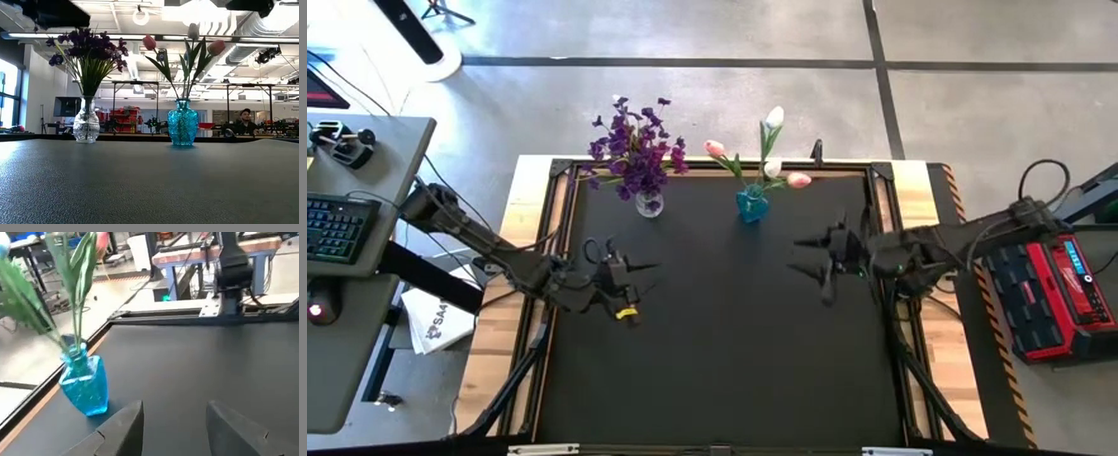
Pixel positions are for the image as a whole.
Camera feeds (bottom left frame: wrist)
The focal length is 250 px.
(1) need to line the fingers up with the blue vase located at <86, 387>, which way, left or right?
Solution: left
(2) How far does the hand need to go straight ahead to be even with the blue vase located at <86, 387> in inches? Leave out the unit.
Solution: 11.0
